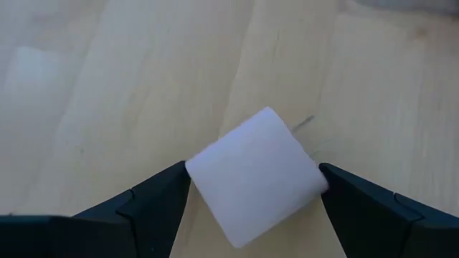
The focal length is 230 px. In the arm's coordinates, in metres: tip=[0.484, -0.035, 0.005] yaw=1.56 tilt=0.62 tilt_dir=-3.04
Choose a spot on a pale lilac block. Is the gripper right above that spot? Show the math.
Pale lilac block: pixel (255, 175)
Where the gripper would land: (253, 171)
Offset right in the image ~ 0.001 m
Offset up in the image ~ -0.003 m
Image right, in the arm's axes = (cos(yaw), sin(yaw)) = (cos(1.56), sin(1.56)) = (0.011, 1.000)
Image up, in the arm's axes = (-sin(yaw), cos(yaw)) = (-1.000, 0.011)
Move = offset right * image right + offset up * image up = 0.001 * (0.011, 1.000) + (-0.003) * (-1.000, 0.011) = (0.003, 0.001) m
New position = tip + move = (0.484, -0.035) + (0.003, 0.001) = (0.487, -0.034) m
Length of the move = sqrt(0.003**2 + 0.001**2) = 0.003 m
Lined up (within 0.02 m)? 0.003 < 0.02, so yes
